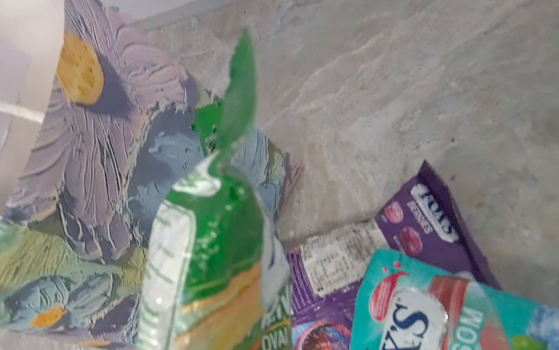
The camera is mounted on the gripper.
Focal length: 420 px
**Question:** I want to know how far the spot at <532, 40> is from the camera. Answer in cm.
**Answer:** Approximately 36.7 centimetres.

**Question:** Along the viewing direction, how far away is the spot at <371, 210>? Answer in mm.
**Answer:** It's about 368 millimetres away.

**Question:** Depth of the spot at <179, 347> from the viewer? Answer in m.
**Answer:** About 0.075 metres from the camera.

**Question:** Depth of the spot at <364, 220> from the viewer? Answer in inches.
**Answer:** It's roughly 14.5 inches from the lens.

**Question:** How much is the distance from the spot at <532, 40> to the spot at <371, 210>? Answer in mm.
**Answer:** Roughly 154 millimetres.

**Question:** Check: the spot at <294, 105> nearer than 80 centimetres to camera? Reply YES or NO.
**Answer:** YES

